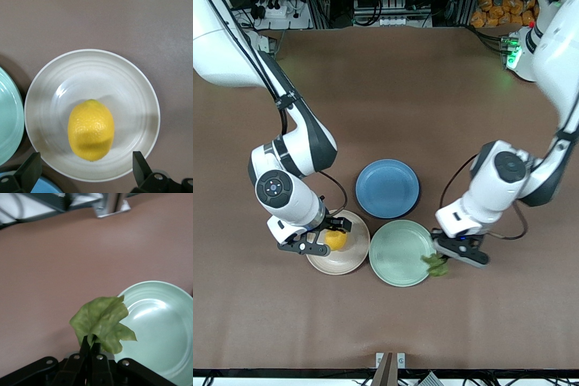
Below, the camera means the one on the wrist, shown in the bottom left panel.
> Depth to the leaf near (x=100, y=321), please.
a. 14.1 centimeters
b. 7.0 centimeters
a.
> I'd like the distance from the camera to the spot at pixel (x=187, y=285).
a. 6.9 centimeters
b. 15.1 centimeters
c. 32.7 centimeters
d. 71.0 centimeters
c.
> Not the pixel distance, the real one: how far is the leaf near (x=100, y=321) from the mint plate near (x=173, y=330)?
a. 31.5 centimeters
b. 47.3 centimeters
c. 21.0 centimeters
c.
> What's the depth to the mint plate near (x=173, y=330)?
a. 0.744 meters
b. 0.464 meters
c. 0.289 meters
c.
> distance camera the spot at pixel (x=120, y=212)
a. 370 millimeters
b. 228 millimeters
a.
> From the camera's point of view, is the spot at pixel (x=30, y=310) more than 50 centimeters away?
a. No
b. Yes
a.
